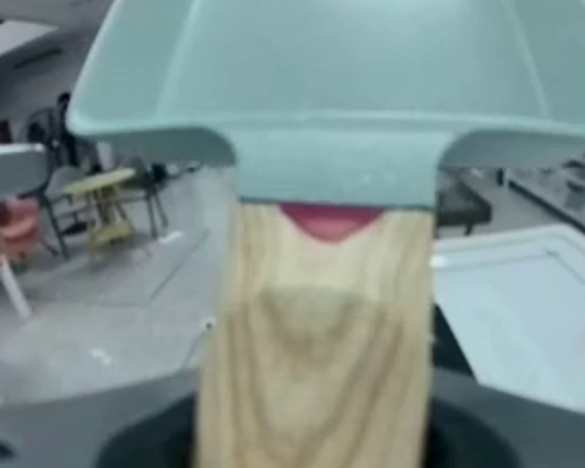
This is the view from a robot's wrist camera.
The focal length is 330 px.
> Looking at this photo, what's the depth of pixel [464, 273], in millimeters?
611 mm
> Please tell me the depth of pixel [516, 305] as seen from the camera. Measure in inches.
19.5 in
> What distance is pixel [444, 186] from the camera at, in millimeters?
1447 mm
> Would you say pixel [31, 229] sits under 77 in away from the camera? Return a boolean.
false
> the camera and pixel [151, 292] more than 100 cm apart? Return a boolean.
true
